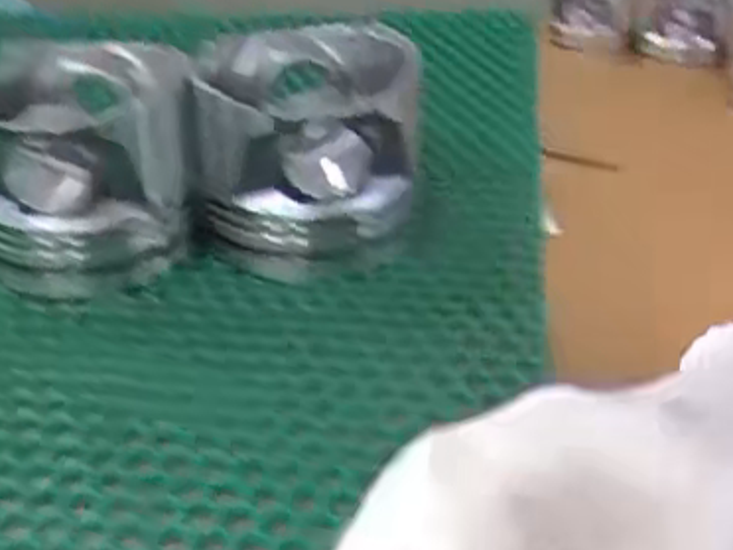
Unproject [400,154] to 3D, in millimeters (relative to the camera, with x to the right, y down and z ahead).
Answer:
(13, -45, 423)

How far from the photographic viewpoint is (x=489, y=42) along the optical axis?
2.214 feet

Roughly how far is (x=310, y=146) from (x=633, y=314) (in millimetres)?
763

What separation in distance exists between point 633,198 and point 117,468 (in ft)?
2.08

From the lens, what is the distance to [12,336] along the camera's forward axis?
1.954 feet

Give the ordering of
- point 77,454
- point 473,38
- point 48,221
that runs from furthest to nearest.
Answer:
point 473,38 → point 77,454 → point 48,221

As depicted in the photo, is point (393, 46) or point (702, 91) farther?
point (702, 91)

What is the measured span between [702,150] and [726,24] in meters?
0.21

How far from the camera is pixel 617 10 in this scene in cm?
113.2

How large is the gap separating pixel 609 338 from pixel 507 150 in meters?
0.49

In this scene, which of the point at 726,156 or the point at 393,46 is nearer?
the point at 393,46

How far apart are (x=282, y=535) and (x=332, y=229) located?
0.15 m

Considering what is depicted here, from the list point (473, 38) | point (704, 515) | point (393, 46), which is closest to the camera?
point (704, 515)

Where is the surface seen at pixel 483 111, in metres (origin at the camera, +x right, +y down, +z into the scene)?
(0.073, -0.102, 0.709)

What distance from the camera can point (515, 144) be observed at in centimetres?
73.6

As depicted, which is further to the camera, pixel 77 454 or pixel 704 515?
pixel 77 454

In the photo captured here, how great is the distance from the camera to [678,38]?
117.4 cm

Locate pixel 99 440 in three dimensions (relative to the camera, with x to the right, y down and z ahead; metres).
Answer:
(-0.128, 0.079, 0.540)

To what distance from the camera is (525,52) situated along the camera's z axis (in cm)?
68.7

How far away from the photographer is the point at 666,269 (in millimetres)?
1118

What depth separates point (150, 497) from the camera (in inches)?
19.94

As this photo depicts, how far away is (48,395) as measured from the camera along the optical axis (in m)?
0.56

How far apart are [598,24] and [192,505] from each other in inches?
31.75
